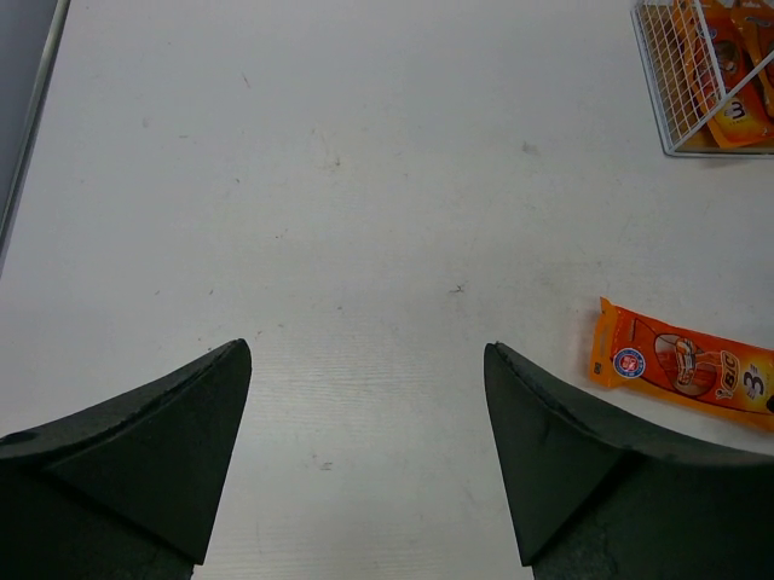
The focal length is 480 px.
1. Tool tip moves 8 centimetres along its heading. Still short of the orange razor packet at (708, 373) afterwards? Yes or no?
Yes.
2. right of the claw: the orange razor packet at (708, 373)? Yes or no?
Yes.
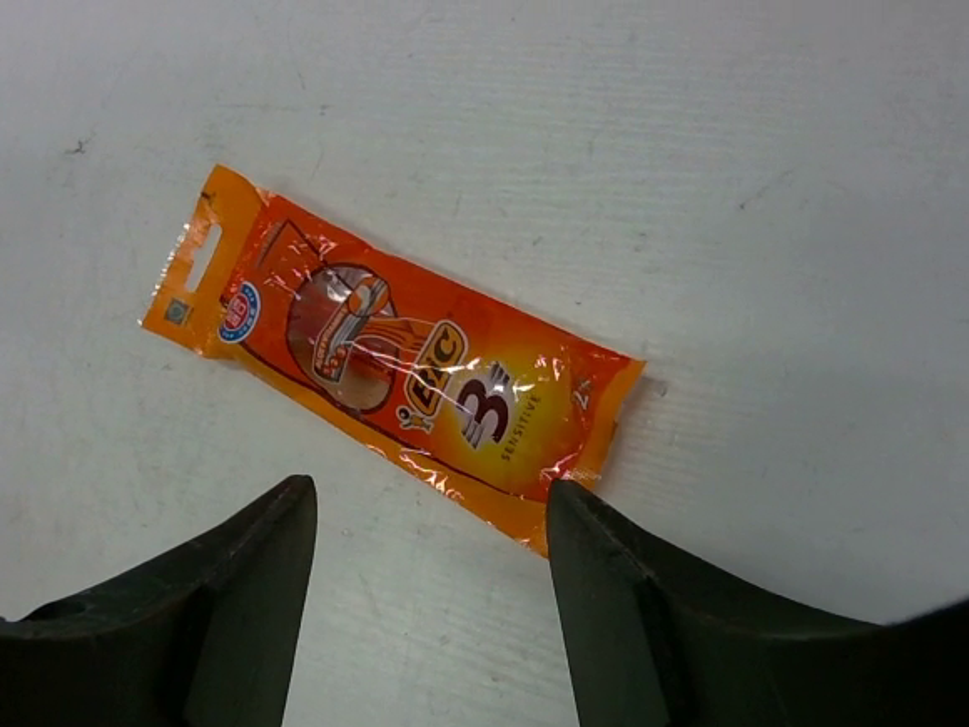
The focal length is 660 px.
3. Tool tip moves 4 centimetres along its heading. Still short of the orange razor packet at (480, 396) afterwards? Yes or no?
Yes.
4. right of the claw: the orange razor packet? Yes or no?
Yes.
